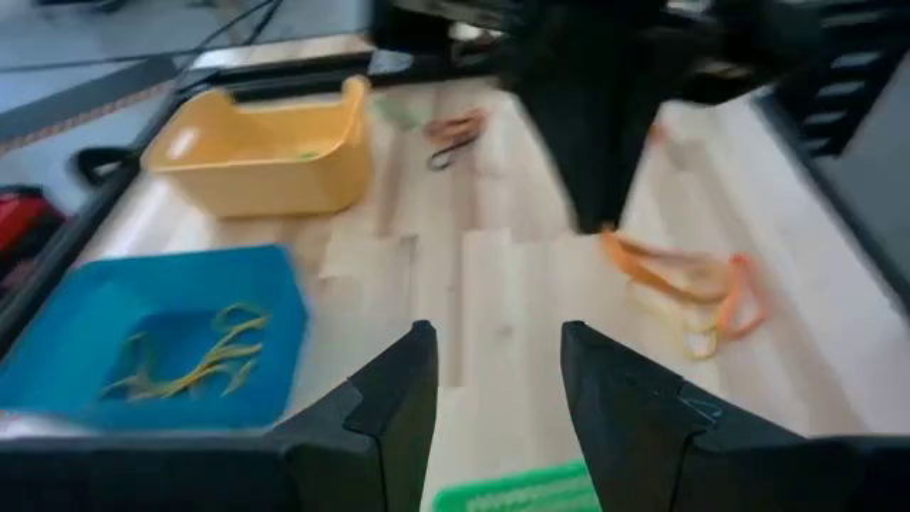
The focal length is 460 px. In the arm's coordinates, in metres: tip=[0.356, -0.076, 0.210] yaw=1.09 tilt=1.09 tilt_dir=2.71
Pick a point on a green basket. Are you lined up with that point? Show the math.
Green basket: at (555, 488)
Going straight down, the gripper lands: below the image
Offset right in the image ≈ 0.023 m
Offset up in the image ≈ 0.016 m
Image right, in the arm's axes = (cos(yaw), sin(yaw)) = (cos(1.09), sin(1.09)) = (0.462, 0.887)
Image up, in the arm's axes = (-sin(yaw), cos(yaw)) = (-0.887, 0.462)
Move = offset right * image right + offset up * image up = 0.023 * (0.462, 0.887) + 0.016 * (-0.887, 0.462) = (-0.004, 0.028) m
Target = tip + move = (0.356, -0.076) + (-0.004, 0.028) = (0.352, -0.048) m
Length of the move = sqrt((-0.004)^2 + 0.028^2) = 0.028 m
Lined up (within 0.02 m)? 0.028 >= 0.02, so no
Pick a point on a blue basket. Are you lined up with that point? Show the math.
Blue basket: at (159, 296)
Going straight down, the gripper lands: below the image
Offset right in the image ≈ -0.291 m
Offset up in the image ≈ 0.186 m
Image right, in the arm's axes = (cos(yaw), sin(yaw)) = (cos(1.09), sin(1.09)) = (0.462, 0.887)
Image up, in the arm's axes = (-sin(yaw), cos(yaw)) = (-0.887, 0.462)
Move = offset right * image right + offset up * image up = -0.291 * (0.462, 0.887) + 0.186 * (-0.887, 0.462) = (-0.299, -0.172) m
Target = tip + move = (0.356, -0.076) + (-0.299, -0.172) = (0.057, -0.248) m
Length of the move = sqrt((-0.299)^2 + (-0.172)^2) = 0.345 m
Lined up (within 0.02 m)? 0.345 >= 0.02, so no
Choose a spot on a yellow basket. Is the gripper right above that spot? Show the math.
Yellow basket: at (310, 164)
Going straight down, the gripper lands: below the image
Offset right in the image ≈ -0.155 m
Offset up in the image ≈ 0.277 m
Image right, in the arm's axes = (cos(yaw), sin(yaw)) = (cos(1.09), sin(1.09)) = (0.462, 0.887)
Image up, in the arm's axes = (-sin(yaw), cos(yaw)) = (-0.887, 0.462)
Move = offset right * image right + offset up * image up = -0.155 * (0.462, 0.887) + 0.277 * (-0.887, 0.462) = (-0.317, -0.010) m
Target = tip + move = (0.356, -0.076) + (-0.317, -0.010) = (0.039, -0.086) m
Length of the move = sqrt((-0.317)^2 + (-0.010)^2) = 0.317 m
Lined up (within 0.02 m)? 0.317 >= 0.02, so no
